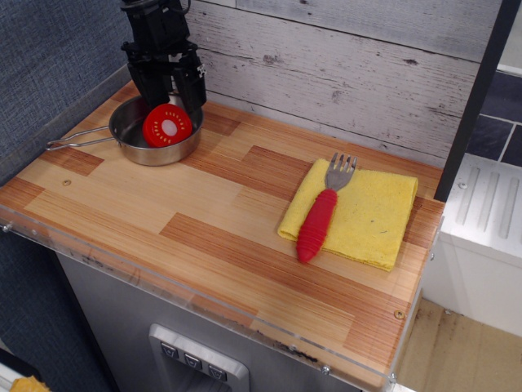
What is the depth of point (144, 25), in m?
0.457
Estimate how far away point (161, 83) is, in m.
0.531
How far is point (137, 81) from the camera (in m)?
0.510
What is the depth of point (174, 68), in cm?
46.7
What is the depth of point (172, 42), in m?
0.480
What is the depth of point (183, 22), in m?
0.486
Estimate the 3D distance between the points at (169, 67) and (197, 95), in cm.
3.8
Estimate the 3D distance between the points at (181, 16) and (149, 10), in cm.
4.0
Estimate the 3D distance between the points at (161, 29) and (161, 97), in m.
0.087
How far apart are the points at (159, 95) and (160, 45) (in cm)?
7.5
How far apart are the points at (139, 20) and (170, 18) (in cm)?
3.0
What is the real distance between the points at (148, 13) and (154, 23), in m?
0.010
